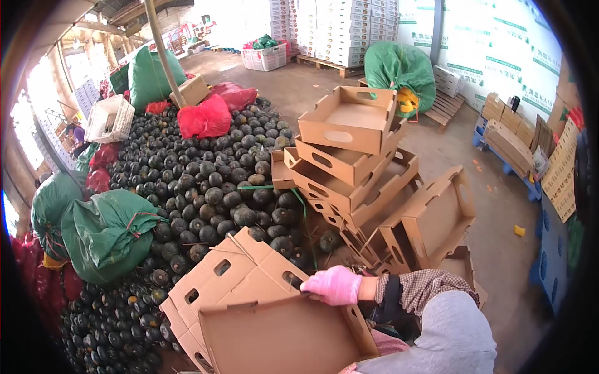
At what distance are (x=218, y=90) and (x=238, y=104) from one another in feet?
1.539

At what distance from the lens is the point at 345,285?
32.1 centimetres

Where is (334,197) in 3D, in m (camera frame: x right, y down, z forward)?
(0.097, 0.054, 0.501)

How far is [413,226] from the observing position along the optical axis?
0.433 m

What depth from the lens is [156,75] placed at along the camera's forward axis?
64.89 inches

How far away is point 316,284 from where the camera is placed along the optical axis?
0.327 m

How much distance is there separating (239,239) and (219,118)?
1.117 metres

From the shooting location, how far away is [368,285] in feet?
1.038

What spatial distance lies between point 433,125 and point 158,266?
86.93 inches

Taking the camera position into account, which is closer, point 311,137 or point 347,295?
point 347,295

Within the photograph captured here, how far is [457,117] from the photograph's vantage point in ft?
4.402

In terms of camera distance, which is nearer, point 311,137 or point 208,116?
point 311,137

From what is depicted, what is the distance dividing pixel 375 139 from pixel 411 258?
41.1cm

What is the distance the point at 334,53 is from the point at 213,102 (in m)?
1.733

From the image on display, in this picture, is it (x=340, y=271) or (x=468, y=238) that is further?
(x=468, y=238)

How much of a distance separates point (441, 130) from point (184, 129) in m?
2.117

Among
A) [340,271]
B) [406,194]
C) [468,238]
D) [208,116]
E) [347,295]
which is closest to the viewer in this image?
[347,295]

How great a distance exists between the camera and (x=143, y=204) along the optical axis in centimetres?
83.0

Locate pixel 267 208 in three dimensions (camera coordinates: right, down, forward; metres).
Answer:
(-0.147, 0.154, 0.930)

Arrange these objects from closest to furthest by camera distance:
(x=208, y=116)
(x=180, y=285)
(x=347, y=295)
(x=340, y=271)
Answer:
1. (x=347, y=295)
2. (x=340, y=271)
3. (x=180, y=285)
4. (x=208, y=116)

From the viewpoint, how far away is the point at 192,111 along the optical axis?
127.4 cm

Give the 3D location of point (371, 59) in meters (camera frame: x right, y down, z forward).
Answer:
(0.711, -1.135, 1.495)

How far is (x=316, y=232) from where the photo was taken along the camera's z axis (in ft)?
2.910
